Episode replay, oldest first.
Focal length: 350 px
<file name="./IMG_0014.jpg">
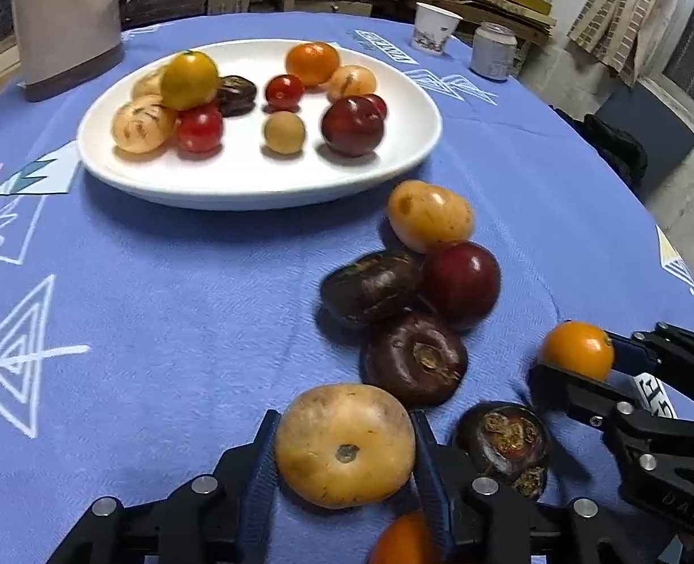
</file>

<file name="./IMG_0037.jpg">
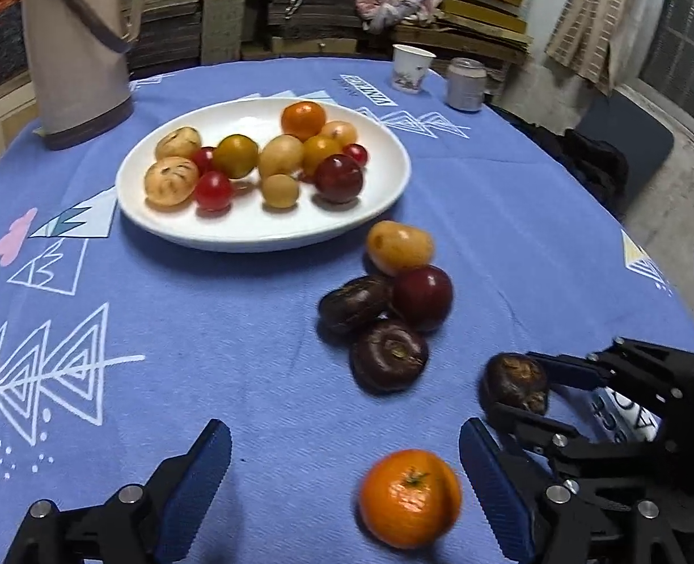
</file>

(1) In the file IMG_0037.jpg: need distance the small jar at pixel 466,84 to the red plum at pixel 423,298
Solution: 48.3 centimetres
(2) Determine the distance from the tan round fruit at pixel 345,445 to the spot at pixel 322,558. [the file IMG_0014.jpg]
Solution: 5.0 centimetres
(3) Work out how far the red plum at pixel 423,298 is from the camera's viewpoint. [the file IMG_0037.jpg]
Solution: 19.8 centimetres
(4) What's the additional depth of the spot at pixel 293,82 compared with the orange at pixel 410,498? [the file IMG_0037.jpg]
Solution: 41.2 centimetres
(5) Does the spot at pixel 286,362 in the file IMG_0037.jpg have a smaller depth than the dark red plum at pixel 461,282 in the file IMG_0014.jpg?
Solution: nope
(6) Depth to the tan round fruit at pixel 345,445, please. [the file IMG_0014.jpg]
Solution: 9.1 centimetres
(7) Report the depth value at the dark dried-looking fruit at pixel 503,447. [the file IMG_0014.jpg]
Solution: 11.0 centimetres
